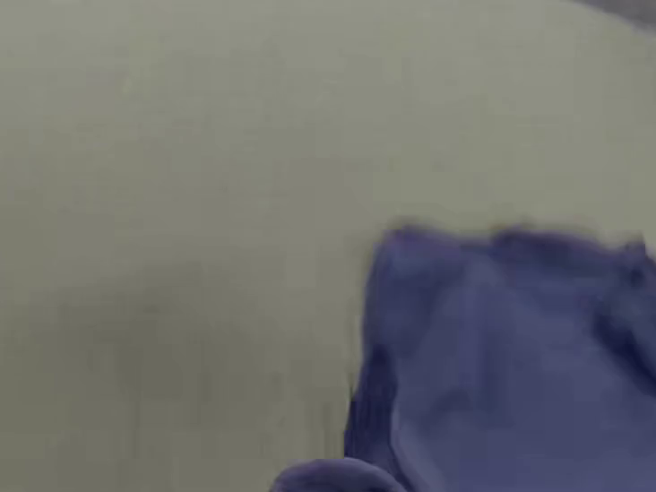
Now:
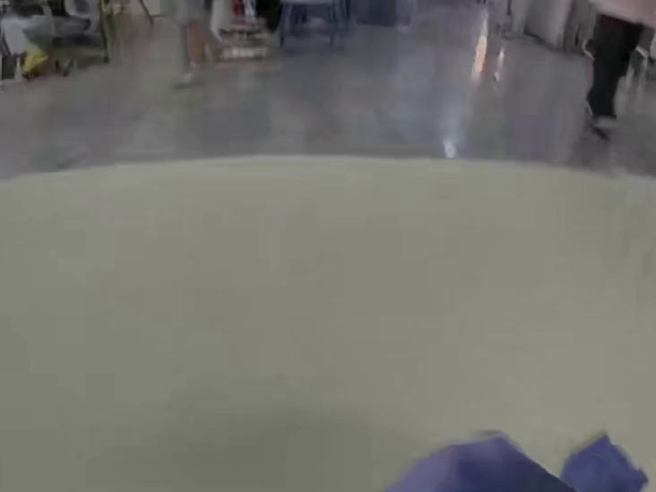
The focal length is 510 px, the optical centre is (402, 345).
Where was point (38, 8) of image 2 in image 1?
out of view
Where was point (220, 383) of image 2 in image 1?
[146, 116]
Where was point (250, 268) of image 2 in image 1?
[214, 18]
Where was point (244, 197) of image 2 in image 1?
out of view
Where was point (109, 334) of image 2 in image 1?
[29, 72]
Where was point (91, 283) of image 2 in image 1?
[25, 30]
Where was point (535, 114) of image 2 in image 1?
out of view
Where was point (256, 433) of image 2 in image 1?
[180, 169]
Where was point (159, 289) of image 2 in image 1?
[101, 32]
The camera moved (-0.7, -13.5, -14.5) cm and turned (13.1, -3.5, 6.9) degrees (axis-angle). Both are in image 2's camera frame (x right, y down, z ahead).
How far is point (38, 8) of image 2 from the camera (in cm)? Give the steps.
Same point in image 1: out of view, so can't triangulate
Depth ≈ 269.4 cm
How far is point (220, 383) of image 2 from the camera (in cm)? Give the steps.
Same point in image 1: (146, 116)
Lens distortion: too large to triangulate
Depth ≈ 60.9 cm
